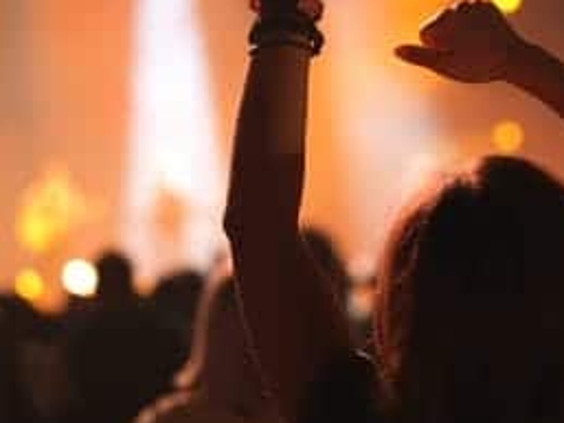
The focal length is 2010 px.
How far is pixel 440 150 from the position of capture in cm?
1393

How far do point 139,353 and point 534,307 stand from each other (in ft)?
13.4

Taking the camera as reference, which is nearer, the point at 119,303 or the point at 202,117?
the point at 119,303

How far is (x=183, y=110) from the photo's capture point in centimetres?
1392

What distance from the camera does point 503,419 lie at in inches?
72.5

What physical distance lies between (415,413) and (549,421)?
0.12 m

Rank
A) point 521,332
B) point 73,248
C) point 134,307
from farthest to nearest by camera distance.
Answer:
point 73,248 > point 134,307 > point 521,332

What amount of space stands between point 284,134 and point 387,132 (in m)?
12.0

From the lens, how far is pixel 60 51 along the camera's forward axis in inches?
549

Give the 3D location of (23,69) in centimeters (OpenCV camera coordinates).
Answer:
(-180, -99, 1395)

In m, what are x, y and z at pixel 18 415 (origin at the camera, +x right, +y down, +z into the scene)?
(-0.87, 0.67, 6.67)

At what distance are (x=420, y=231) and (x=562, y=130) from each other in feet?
38.1

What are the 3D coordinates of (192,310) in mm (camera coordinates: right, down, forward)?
(-310, 340, 6946)

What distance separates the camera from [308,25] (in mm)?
2108

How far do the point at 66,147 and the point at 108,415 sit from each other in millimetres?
8123

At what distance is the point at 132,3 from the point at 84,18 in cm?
35

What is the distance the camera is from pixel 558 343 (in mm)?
1845

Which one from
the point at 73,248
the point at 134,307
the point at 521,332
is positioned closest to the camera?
the point at 521,332

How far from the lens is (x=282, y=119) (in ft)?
6.71

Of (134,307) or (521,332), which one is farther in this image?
(134,307)

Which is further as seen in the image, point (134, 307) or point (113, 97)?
point (113, 97)

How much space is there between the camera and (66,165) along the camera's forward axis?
13.8 meters

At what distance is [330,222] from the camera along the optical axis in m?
13.8
